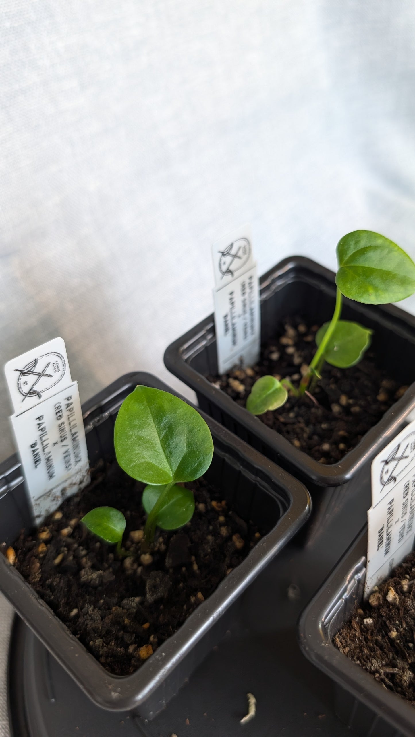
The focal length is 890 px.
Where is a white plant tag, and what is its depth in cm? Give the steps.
Position in the image: (47, 426)
Opposite edges: (40, 346), (56, 507)
Apparent size = √((56 − 40)² + (507 − 346)²) = 162 px
Physical size ≈ 4.9 cm
Distance = focal length × physical size / apparent size = 890 × 4.9 / 162 = 26.9 cm
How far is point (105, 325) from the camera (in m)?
0.356
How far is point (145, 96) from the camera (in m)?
0.332
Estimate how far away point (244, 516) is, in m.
0.300
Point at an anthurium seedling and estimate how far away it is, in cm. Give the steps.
Position in the image: (162, 453)
Opposite edges: (152, 388), (174, 528)
Apparent size = √((174 − 152)² + (528 − 388)²) = 142 px
Physical size ≈ 4.1 cm
Distance = focal length × physical size / apparent size = 890 × 4.1 / 142 = 25.7 cm
